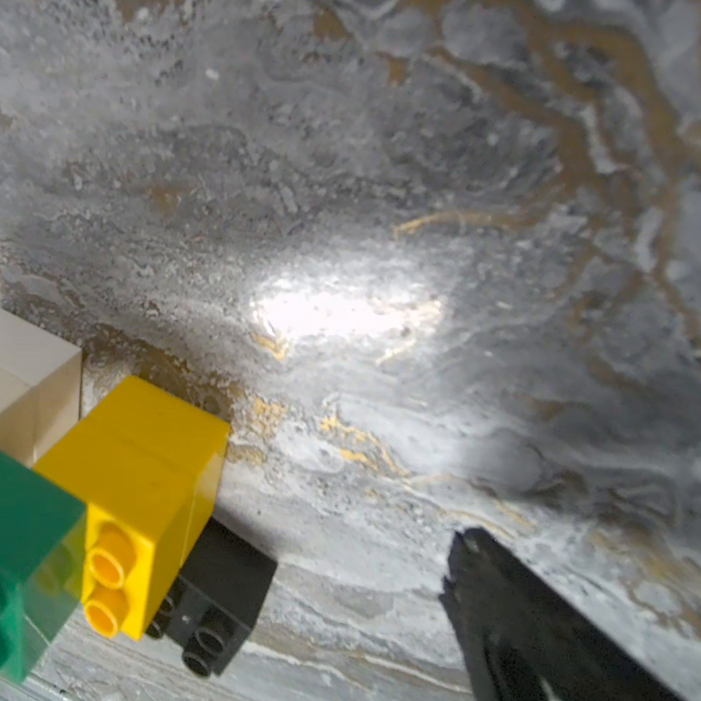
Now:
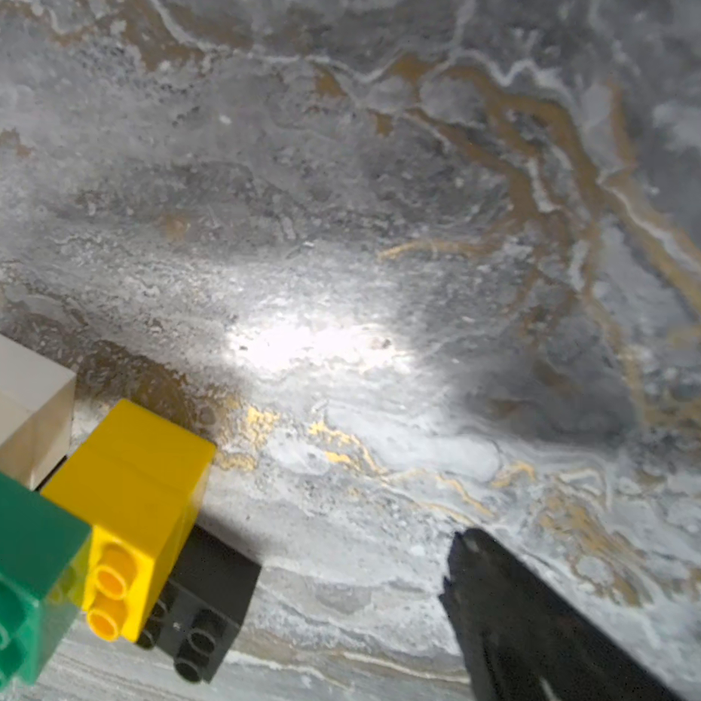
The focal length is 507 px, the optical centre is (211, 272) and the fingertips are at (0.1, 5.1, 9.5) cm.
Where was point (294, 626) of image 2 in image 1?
[312, 624]
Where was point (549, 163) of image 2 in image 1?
[611, 110]
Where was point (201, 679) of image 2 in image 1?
[211, 674]
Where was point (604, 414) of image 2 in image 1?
[676, 421]
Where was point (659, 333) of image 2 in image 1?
out of view
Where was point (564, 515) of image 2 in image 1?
[621, 535]
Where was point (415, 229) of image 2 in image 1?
[438, 198]
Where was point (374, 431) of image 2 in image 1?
[394, 429]
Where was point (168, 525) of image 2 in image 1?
[172, 508]
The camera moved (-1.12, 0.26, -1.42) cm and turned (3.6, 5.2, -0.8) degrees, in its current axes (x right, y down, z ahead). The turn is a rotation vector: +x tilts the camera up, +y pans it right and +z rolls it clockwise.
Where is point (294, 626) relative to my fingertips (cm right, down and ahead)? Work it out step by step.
In image 1: (312, 624)
Lens distortion: small
With the camera's turn undone = (312, 624) rotated by (-3.6, -5.2, 0.8) degrees = (263, 669)
Parallax in y = 669 - 626 = 43 px
Pixels from centre = 669 - 272 = 397 px
Depth = (focal length × move down - pixels from centre × move ahead) / parallax = (507 × 0.26 - 397 × (-1.42)) / 43 = (131.82 - (-563.74)) / 43 = 695.56 / 43 = 16.2 cm
Right of the camera ≈ 2.7 cm
Down from the camera ≈ 10.6 cm
Offset = (right, down, depth) - fingertips = (2.7, 10.6, 16.2) - (0.1, 5.1, 9.5) = (2.6, 5.5, 6.7) cm
Would the fingertips close on that exact spot? no
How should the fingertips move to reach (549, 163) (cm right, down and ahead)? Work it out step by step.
In image 1: (611, 110)
Lens distortion: small, but non-square pixels can throw off triangulation
Depth ≈ 9.2 cm
Right of the camera ≈ 6.1 cm
Down from the camera ≈ -1.8 cm
Offset = (right, down, depth) - fingertips = (6.1, -1.8, 9.2) - (0.1, 5.1, 9.5) = (6.0, -6.9, -0.3) cm
Would the fingertips close on that exact spot? no
